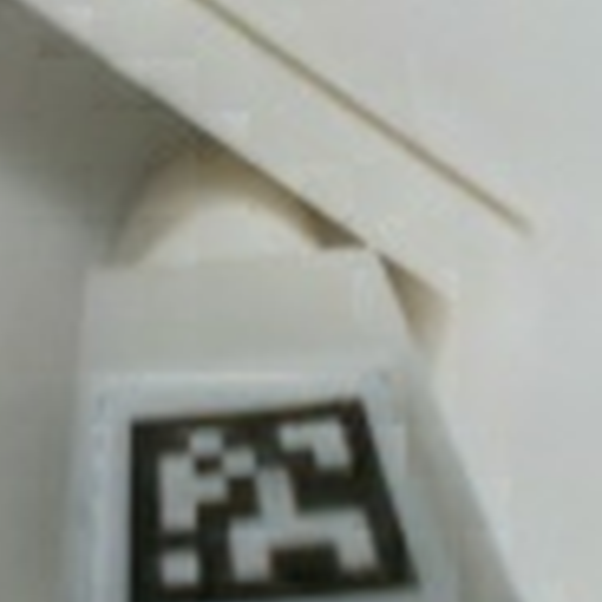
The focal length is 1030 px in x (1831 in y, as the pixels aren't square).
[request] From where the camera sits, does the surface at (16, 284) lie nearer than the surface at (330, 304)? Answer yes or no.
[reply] No.
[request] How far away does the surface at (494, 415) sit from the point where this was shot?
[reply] Approx. 11.8 cm.
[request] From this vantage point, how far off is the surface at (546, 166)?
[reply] Approx. 11.5 cm.
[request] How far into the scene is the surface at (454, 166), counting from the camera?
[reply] Approx. 11.4 cm.
